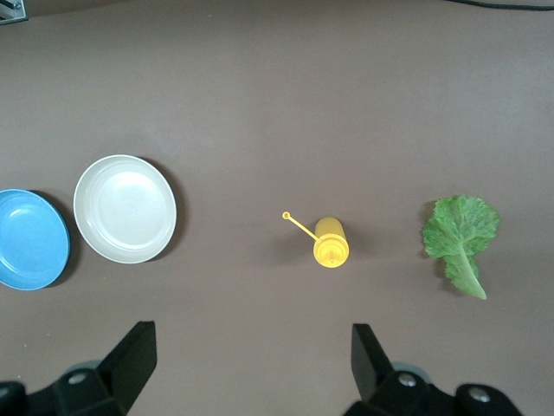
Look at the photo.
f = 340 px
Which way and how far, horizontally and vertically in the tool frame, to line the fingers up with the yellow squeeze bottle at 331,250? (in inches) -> Right 3.3in, down 1.1in.
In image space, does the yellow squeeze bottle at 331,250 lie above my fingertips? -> Yes.
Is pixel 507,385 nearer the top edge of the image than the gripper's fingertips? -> No.
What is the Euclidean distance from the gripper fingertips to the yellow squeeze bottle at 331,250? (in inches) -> 11.3in.
